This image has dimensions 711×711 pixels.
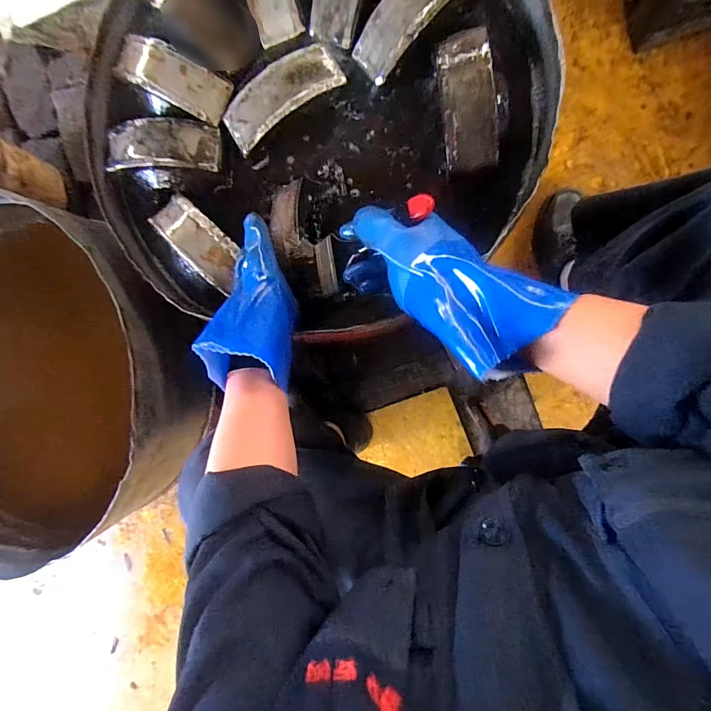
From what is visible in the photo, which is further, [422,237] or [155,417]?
[155,417]

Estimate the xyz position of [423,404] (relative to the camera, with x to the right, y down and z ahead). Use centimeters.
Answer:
(14.5, 10.4, 80.8)

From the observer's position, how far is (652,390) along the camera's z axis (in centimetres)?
23.5

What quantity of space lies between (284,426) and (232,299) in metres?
0.14

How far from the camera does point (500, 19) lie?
0.49m

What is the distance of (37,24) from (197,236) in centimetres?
86.5

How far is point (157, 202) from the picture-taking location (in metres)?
0.54

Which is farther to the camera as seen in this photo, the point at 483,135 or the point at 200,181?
the point at 200,181

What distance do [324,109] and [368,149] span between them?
82 millimetres

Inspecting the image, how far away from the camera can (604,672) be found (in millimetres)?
164

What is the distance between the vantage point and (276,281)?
415 millimetres

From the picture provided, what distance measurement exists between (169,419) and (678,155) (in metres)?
1.02

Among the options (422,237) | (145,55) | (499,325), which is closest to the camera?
(499,325)

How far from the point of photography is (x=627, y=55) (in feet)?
2.34

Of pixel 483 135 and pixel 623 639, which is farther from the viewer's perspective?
pixel 483 135

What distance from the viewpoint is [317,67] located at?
460mm

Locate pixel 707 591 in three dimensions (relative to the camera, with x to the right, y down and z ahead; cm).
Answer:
(14.4, 9.7, 15.5)

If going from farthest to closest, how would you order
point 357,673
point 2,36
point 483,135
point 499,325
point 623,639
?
point 2,36, point 483,135, point 499,325, point 357,673, point 623,639

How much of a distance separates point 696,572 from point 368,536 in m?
0.29

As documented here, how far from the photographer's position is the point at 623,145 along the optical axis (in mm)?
728

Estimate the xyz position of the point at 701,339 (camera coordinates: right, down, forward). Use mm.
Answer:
(199, -9, 218)

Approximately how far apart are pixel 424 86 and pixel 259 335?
0.39 meters

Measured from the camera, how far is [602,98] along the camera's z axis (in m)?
0.74
